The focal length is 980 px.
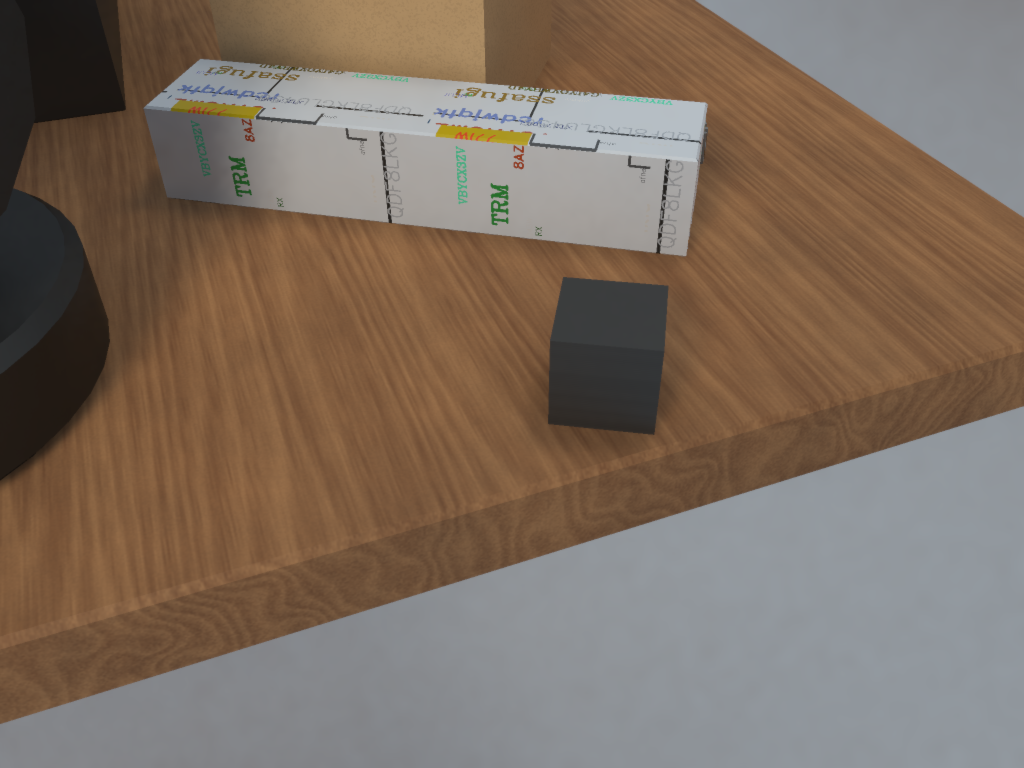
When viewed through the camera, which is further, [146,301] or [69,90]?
[69,90]

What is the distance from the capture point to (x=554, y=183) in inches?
12.84

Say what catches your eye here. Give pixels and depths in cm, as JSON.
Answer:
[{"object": "box", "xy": [433, 153], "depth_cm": 32.9}]

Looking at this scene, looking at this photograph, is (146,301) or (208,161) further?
(208,161)

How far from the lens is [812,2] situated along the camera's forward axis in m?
3.141

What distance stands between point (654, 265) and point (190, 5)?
0.333 meters

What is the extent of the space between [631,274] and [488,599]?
110.0 centimetres

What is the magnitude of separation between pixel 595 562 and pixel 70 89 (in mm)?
1120

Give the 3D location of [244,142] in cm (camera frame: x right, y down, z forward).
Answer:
(-9.4, -8.4, 34.3)

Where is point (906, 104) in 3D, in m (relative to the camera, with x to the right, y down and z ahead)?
(1.033, -0.732, 2.566)

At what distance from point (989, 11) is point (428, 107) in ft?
10.842

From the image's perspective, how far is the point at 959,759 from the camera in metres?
1.185

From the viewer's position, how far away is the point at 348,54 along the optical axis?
0.367m

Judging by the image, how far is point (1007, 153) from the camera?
2.357m

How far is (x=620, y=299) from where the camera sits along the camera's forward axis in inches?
10.45

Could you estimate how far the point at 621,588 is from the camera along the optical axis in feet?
4.538

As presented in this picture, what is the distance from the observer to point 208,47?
1.566 feet

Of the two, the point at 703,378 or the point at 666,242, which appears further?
the point at 666,242
